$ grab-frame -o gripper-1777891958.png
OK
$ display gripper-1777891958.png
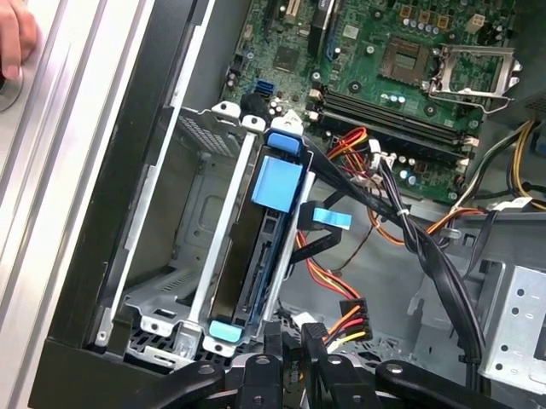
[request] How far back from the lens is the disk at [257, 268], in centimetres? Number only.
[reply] 18.5
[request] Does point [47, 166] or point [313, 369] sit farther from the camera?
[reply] point [47, 166]
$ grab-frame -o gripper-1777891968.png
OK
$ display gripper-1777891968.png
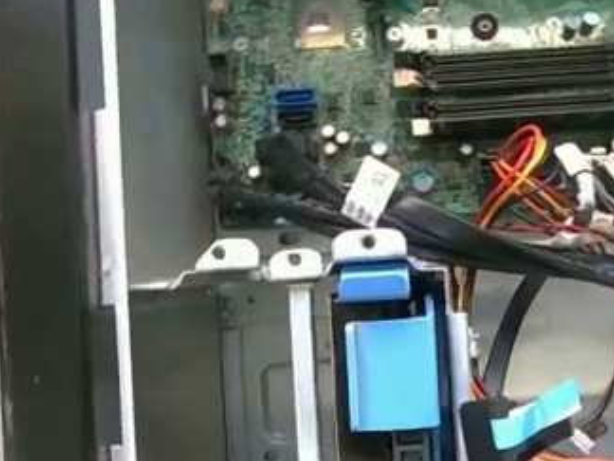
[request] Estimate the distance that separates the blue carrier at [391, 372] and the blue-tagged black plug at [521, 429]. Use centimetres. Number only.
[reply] 3.5
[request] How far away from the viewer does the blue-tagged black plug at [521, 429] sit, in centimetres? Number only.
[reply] 15.5
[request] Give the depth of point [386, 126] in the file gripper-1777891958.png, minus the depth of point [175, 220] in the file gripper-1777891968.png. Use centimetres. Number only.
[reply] 4.7
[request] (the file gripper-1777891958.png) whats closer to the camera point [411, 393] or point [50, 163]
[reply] point [411, 393]
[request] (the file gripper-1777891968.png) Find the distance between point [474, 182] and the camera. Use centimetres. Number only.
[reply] 31.1
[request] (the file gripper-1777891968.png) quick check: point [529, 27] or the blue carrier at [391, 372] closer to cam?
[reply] blue carrier at [391, 372]
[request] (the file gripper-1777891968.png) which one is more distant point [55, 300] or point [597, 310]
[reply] point [597, 310]
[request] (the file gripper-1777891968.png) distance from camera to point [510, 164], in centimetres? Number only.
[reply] 27.5
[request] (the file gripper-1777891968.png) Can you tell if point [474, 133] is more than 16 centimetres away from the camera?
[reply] Yes
